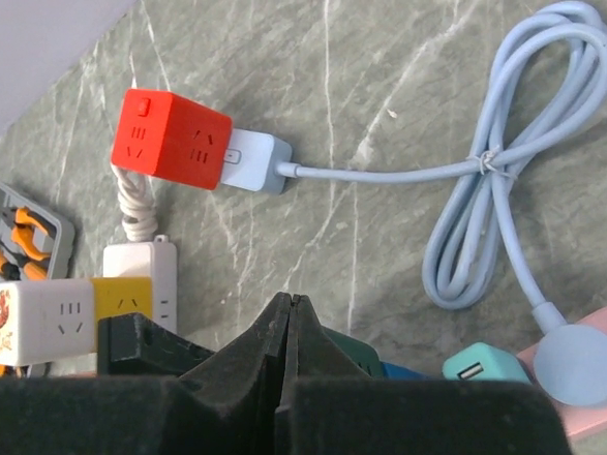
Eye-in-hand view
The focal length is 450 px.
Should I tell a person facing the camera to turn to their left from the teal plug to find the red cube adapter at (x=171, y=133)? Answer: No.
In a swap of the teal plug and the red cube adapter, is the teal plug's trip across the image toward the right or left? Answer: Left.
Sorting by position in the frame with the highest in the image listed first, which of the red cube adapter or the teal plug comes first? Answer: The red cube adapter.
If the true camera distance of the teal plug were mistakenly recorded as the distance of the red cube adapter, would the recorded value for the red cube adapter be too low or too high? Answer: Too low.
Reading the photo as a north-up map, which of the red cube adapter or the teal plug would you reach first when walking in from its northern edge? Answer: The red cube adapter.
If the gripper always grabs whichever remaining object is closest to the camera, would it grab the red cube adapter earlier than the teal plug? Answer: No.
